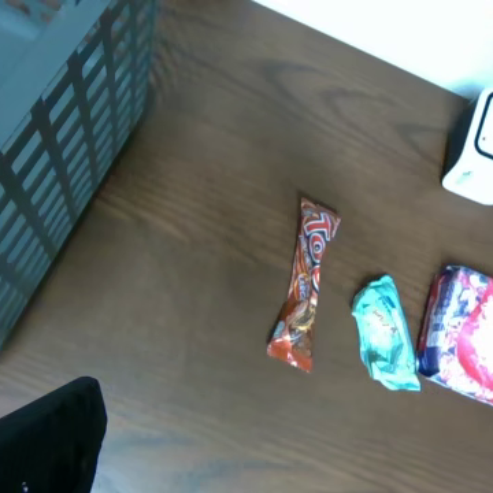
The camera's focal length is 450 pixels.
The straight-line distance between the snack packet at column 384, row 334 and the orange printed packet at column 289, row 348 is 10.0 cm.
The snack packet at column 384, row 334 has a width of 5.2 cm.
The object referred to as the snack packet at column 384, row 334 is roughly 11.2 cm long.
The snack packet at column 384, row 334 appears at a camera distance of 46.4 cm.
